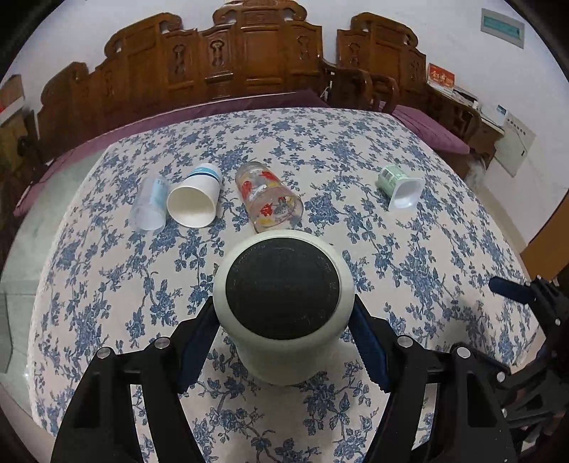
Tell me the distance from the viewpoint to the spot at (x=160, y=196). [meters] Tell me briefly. In camera coordinates, the spot at (x=160, y=196) has a depth of 0.275m.
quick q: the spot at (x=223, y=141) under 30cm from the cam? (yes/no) no
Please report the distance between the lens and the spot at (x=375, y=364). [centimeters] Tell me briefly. The spot at (x=375, y=364) appears at a camera distance of 7.1cm.
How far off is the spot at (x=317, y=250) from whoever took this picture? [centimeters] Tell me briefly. From the lens, the spot at (x=317, y=250) is about 11.1cm away.
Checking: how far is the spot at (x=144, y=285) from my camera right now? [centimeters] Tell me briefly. In this image, the depth of the spot at (x=144, y=285) is roughly 23.7cm.
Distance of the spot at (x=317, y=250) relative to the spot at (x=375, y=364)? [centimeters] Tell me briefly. distance from the spot at (x=375, y=364) to the spot at (x=317, y=250) is roughly 6.2cm
